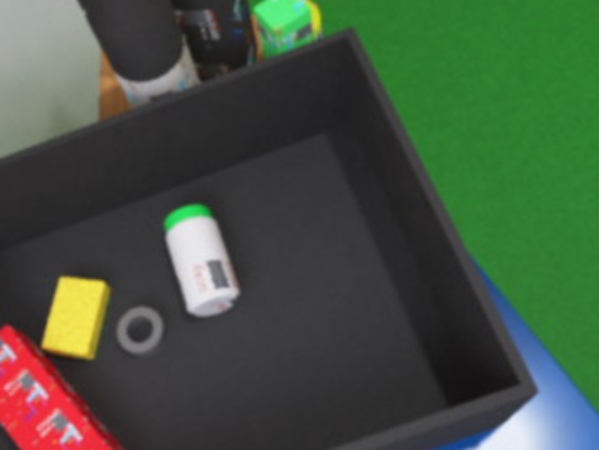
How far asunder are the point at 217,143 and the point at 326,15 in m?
1.216

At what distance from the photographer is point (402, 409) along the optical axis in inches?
29.92

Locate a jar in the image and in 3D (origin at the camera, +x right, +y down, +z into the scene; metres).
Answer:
(201, 260), at (-0.108, 0.039, 0.780)

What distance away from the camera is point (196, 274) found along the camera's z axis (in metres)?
0.775

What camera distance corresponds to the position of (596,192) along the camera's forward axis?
1.678 metres

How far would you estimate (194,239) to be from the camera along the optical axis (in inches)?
31.17

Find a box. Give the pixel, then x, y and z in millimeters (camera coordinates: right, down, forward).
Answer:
(50, 422), at (-257, 204, 716)

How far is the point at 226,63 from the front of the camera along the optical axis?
0.912 meters

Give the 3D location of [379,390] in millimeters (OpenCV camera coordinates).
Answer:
(83, 174, 770)

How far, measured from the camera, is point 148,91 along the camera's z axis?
789 millimetres

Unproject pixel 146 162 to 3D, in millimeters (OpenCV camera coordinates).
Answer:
(-178, -73, 821)

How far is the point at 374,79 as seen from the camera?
73.0 cm

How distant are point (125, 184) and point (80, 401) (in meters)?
0.257

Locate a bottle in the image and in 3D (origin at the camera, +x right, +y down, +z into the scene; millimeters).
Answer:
(135, 25), at (-162, -197, 699)

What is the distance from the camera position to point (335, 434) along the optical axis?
75.4 cm
